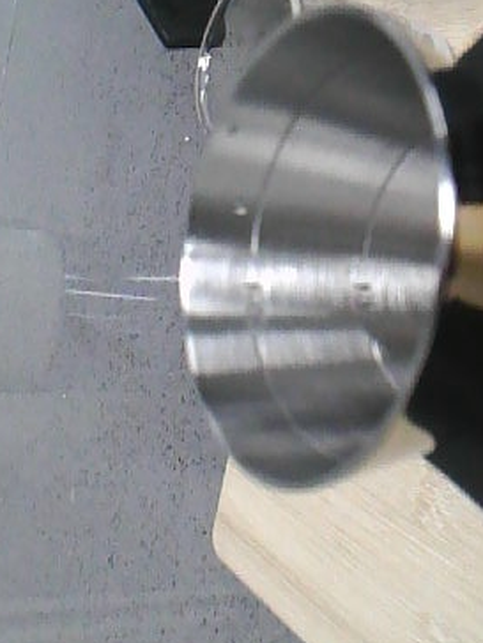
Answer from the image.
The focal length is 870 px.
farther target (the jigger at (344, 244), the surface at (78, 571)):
The surface at (78, 571).
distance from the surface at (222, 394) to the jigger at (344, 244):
2.5 cm.
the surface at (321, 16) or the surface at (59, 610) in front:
The surface at (321, 16).
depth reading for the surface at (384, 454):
7.9 cm.
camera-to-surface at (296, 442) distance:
9.8 cm.
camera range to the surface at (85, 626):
47.0 cm.
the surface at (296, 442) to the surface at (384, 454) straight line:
2.1 cm.
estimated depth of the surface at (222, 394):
10.5 cm.
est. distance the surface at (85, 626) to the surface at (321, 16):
43.9 cm.
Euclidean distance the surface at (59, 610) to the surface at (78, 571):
3.4 cm.
